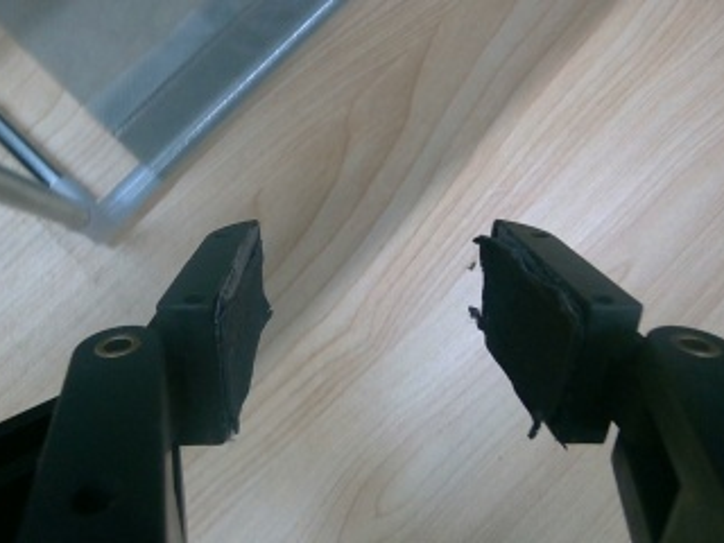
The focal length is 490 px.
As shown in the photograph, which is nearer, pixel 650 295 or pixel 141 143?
pixel 141 143

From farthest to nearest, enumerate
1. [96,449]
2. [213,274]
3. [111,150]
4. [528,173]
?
[528,173]
[111,150]
[213,274]
[96,449]

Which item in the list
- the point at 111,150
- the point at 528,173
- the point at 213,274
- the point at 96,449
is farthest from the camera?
the point at 528,173

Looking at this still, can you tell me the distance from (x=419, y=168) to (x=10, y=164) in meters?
0.168

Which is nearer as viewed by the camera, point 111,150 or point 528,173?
point 111,150

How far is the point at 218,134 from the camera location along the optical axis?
0.662 feet

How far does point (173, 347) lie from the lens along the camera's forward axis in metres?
0.079

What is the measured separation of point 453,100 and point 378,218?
6.2cm

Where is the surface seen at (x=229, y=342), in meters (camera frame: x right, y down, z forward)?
(-0.023, 0.012, 0.084)

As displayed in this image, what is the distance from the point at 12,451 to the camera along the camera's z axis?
66 millimetres

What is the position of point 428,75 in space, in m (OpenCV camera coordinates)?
(0.029, -0.085, 0.215)

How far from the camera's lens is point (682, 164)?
228 mm

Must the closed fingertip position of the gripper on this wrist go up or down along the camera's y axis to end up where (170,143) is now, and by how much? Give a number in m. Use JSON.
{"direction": "up", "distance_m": 0.048}

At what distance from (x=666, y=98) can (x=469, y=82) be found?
0.303 ft

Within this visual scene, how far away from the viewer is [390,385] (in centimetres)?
20.6

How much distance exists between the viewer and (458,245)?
212mm

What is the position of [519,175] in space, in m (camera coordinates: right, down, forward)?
(0.068, -0.042, 0.218)

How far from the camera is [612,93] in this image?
225mm

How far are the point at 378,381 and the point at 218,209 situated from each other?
0.320 ft

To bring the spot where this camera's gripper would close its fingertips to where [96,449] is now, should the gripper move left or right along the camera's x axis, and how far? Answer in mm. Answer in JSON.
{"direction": "left", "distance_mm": 31}

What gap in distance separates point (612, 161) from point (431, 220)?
0.088m

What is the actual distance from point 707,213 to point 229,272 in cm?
22.9

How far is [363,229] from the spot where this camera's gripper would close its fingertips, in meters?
0.101

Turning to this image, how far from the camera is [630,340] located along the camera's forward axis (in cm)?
7.9

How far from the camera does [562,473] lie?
0.213 meters

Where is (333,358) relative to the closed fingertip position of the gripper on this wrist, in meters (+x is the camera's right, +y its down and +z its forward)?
(-0.012, 0.041, 0.096)

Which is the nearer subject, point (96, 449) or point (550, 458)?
point (96, 449)
